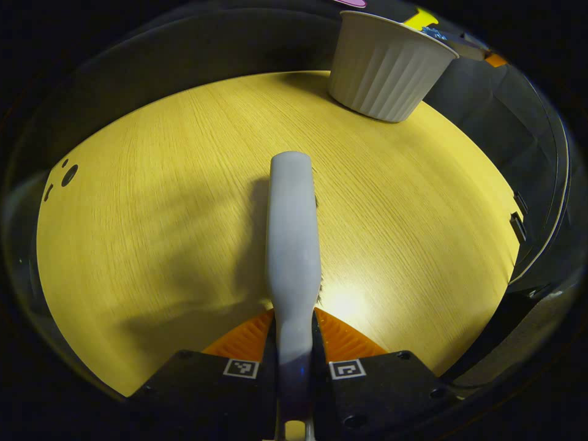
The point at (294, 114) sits 22.6 centimetres from the camera.
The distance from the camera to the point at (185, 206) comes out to 15.3 centimetres.
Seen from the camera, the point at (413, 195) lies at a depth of 19.9 centimetres.
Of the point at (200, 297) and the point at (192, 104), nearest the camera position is the point at (200, 297).
